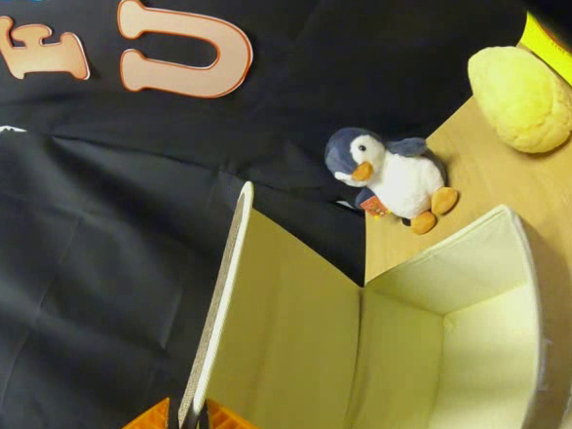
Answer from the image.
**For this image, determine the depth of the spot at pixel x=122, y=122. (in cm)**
86.8cm.

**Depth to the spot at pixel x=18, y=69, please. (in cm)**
63.2cm.

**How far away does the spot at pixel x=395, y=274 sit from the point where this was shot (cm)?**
30.0cm.

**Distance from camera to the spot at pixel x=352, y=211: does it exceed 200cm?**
No.

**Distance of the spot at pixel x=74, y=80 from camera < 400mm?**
No.

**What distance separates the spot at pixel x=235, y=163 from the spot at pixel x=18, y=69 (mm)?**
782mm.

